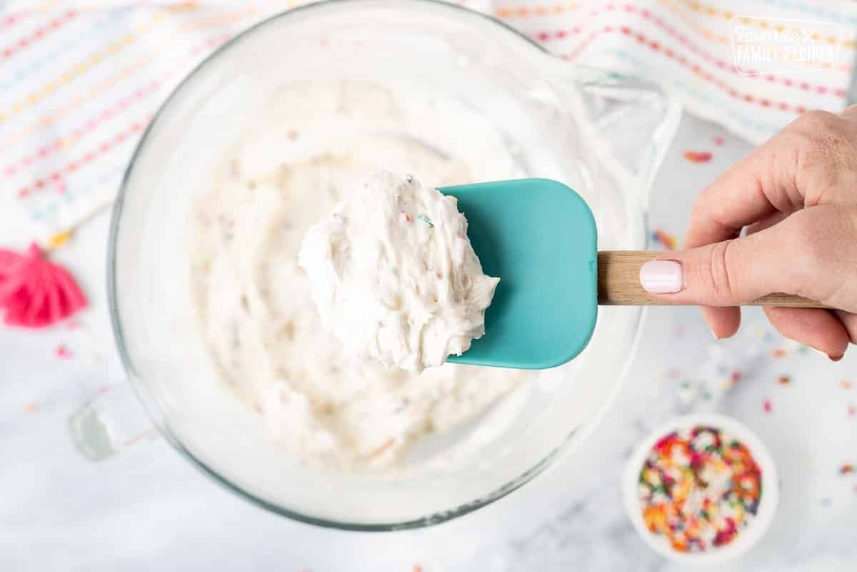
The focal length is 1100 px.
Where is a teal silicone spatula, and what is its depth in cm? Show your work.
Position in the image: (549, 274)
Opposite edges: (438, 189), (817, 307)
Apparent size = sqrt((817 - 438)^2 + (307 - 189)^2) = 397 px
Real size: about 13.3 cm
Depth = focal length * real size / apparent size = 1100 * 13.3 / 397 = 36.9 cm
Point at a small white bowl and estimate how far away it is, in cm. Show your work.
Position in the image: (745, 533)
Opposite edges: (622, 494), (778, 487)
Apparent size = sqrt((778 - 622)^2 + (494 - 487)^2) = 156 px
Real size: about 6.1 cm
Depth = focal length * real size / apparent size = 1100 * 6.1 / 156 = 43.0 cm
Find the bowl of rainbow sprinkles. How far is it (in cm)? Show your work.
Position in the image: (700, 489)
Opposite edges: (625, 501), (775, 477)
Apparent size = sqrt((775 - 625)^2 + (501 - 477)^2) = 152 px
Real size: about 6.0 cm
Depth = focal length * real size / apparent size = 1100 * 6.0 / 152 = 43.4 cm
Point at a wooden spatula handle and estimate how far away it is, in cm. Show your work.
Position in the image: (634, 295)
Opposite edges: (598, 274), (824, 307)
Apparent size = sqrt((824 - 598)^2 + (307 - 274)^2) = 228 px
Real size: about 7.4 cm
Depth = focal length * real size / apparent size = 1100 * 7.4 / 228 = 35.7 cm
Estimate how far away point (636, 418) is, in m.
0.44
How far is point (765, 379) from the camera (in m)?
0.44
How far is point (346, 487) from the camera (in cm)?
42.7
